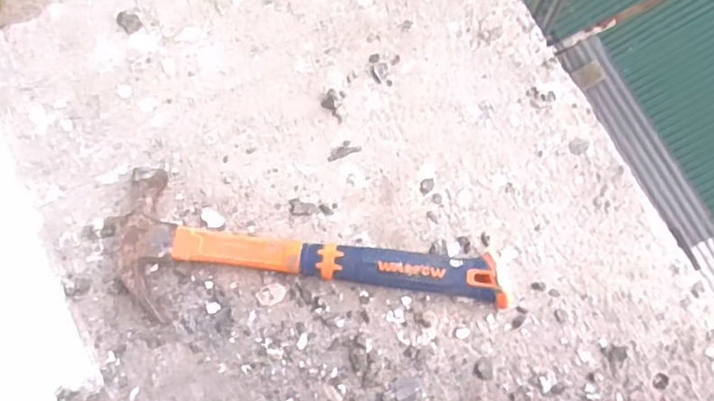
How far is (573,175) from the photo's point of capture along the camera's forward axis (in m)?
0.53

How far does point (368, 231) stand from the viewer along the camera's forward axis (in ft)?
1.67

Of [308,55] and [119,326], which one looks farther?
[308,55]

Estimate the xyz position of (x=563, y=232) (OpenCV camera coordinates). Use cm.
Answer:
(18.1, 2.8, 51.3)

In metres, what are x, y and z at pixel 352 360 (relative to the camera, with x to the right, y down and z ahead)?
(-0.003, 0.132, 0.485)

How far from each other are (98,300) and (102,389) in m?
0.07

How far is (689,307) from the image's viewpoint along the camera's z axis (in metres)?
0.50

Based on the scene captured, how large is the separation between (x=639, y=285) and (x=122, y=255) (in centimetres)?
43.2

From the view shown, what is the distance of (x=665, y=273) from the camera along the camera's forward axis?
50.3cm

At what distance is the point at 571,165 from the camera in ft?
1.74

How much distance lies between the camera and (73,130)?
529 mm

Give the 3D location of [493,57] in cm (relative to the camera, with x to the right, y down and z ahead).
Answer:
(12.8, -13.3, 54.9)

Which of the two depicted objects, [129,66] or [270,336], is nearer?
[270,336]

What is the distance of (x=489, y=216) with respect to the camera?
516mm

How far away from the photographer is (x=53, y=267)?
497 millimetres

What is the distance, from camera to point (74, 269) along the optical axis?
0.50 meters

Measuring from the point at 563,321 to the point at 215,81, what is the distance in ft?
1.22

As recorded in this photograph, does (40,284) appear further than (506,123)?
No

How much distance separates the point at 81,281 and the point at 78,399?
9.9 centimetres

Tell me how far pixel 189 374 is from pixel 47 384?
0.11 metres

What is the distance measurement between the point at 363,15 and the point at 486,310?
11.50 inches
